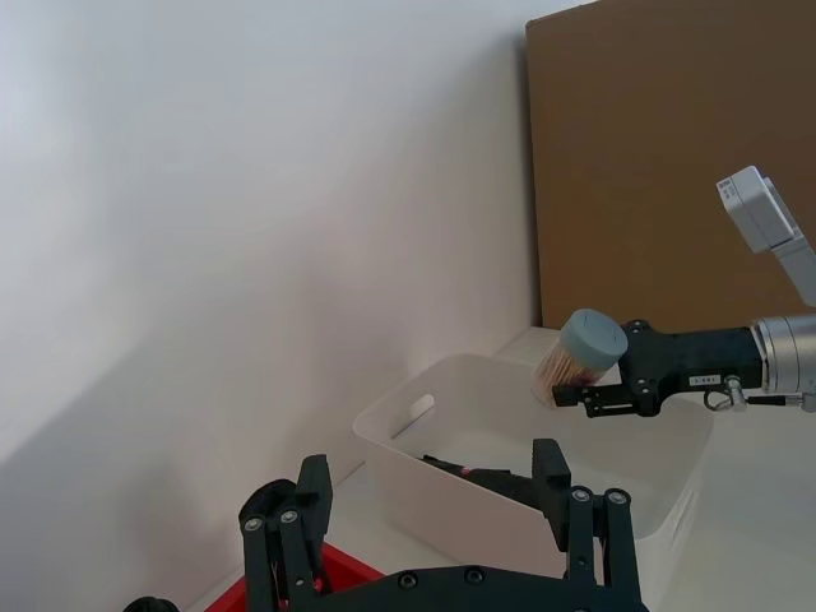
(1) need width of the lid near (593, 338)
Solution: 1.9 inches
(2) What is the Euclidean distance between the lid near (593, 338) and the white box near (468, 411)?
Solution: 10.9 inches
